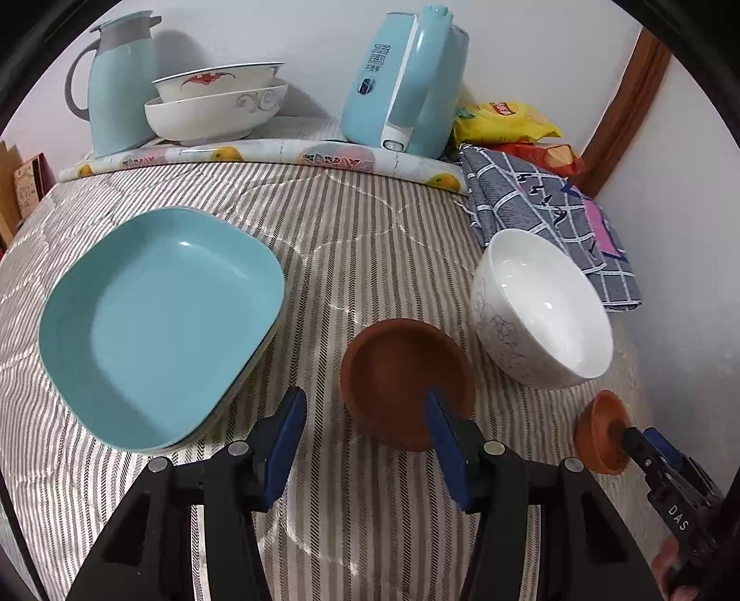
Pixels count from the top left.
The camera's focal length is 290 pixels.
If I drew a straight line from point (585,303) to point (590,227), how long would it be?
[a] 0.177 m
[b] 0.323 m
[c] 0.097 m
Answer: a
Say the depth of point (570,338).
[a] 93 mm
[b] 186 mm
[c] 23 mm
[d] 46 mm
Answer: b
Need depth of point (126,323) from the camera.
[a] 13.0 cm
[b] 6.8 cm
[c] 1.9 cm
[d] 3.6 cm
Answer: a
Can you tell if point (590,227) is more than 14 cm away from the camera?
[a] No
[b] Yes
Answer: b
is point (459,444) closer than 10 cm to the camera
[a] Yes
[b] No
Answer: a
